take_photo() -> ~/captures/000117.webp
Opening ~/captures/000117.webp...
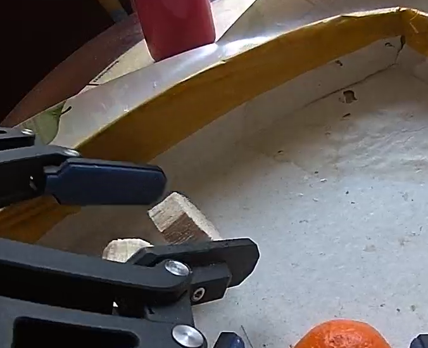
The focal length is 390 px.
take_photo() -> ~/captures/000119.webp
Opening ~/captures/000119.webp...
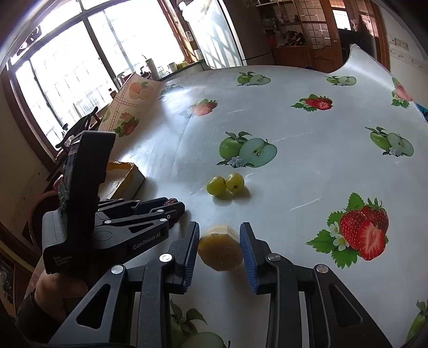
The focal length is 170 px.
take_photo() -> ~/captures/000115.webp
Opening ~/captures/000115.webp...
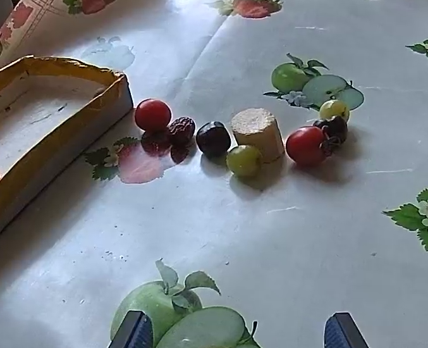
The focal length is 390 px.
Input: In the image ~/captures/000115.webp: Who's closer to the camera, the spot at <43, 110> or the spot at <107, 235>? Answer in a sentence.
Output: The spot at <107, 235> sits closer.
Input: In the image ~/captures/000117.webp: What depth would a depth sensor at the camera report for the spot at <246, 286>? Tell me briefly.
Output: About 6.2 inches.
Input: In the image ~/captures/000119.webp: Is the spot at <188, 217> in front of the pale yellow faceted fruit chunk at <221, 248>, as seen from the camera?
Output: No.
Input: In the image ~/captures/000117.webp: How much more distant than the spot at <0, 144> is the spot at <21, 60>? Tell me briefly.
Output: Looks like 41.8 inches.
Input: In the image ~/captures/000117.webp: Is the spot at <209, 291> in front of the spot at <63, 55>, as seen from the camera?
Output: Yes.
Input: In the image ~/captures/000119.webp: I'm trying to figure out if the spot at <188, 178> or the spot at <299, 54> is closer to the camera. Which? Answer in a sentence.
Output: The spot at <188, 178> is closest.
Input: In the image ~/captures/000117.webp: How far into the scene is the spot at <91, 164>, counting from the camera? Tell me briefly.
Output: Estimated at 6.0 inches.
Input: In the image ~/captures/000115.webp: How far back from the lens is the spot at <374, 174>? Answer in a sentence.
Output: The spot at <374, 174> sits about 10.4 inches away.
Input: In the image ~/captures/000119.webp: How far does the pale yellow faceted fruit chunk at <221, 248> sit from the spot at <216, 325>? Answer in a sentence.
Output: I'd say 3.1 inches.
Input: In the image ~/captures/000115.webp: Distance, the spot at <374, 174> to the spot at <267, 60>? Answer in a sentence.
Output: My estimate is 7.3 inches.
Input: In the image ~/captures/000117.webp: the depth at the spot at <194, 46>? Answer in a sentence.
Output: The camera is 14.7 inches from the spot at <194, 46>.
